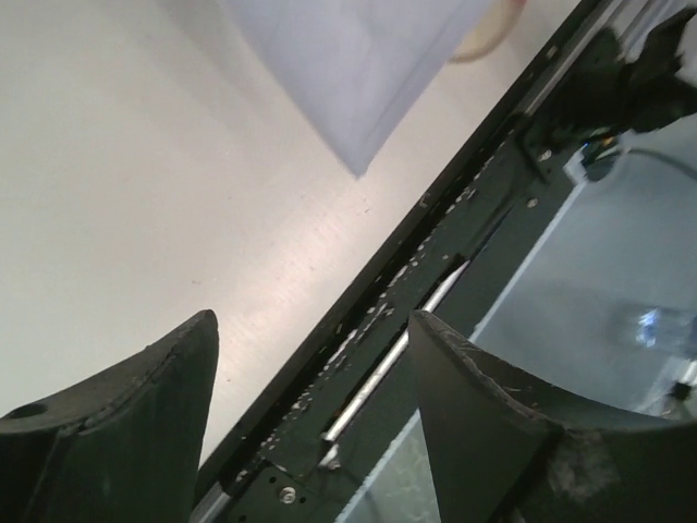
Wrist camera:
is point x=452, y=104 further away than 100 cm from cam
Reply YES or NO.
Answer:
NO
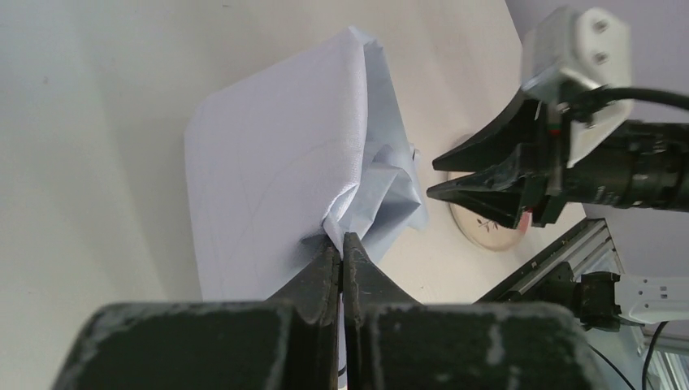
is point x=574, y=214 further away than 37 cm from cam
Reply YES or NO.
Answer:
YES
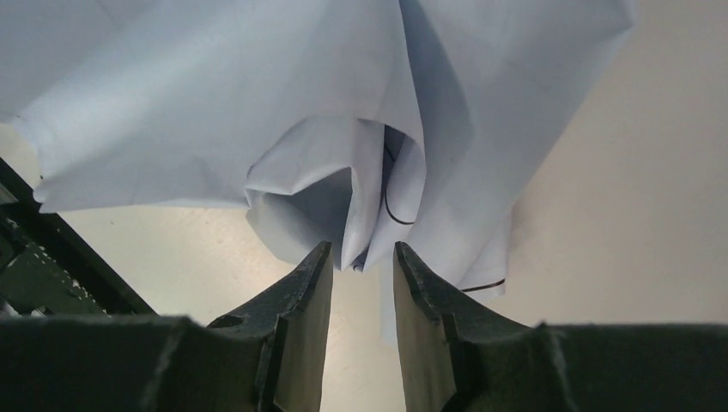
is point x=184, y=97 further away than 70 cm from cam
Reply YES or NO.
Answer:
NO
